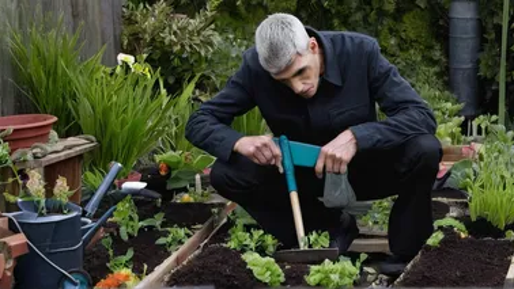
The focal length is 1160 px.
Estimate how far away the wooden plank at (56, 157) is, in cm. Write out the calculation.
Edges: (15, 166), (97, 143)
Physical size ~ 33.7 cm
Size in the image = sqrt((97 - 15)**2 + (166 - 143)**2) = 85 px
Depth = focal length * physical size / size in the image = 1160 * 33.7 / 85 = 459.9 cm
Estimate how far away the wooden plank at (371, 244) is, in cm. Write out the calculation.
Edges: (348, 248), (389, 250)
Physical size ~ 15.6 cm
Size in the image = sqrt((389 - 348)**2 + (250 - 248)**2) = 41 px
Depth = focal length * physical size / size in the image = 1160 * 15.6 / 41 = 441.4 cm
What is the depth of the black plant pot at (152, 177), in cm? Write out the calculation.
Edges: (139, 172), (170, 172)
Physical size ~ 13.3 cm
Size in the image = 170 - 139 = 31 px
Depth = focal length * physical size / size in the image = 1160 * 13.3 / 31 = 497.7 cm
